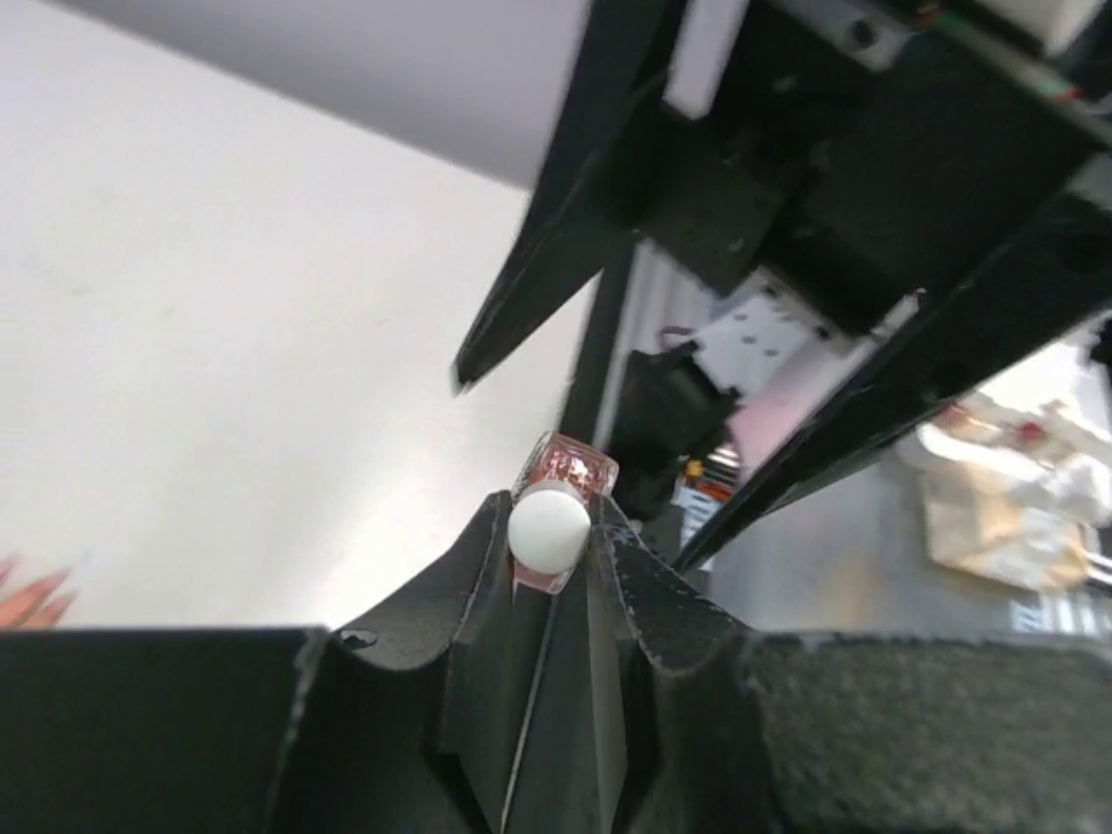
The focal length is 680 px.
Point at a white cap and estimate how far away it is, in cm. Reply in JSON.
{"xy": [549, 522], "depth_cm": 12.3}
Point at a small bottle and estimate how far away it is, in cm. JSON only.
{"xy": [565, 469], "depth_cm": 15.0}
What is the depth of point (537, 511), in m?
0.12
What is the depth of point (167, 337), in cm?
55.5
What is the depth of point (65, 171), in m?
0.59
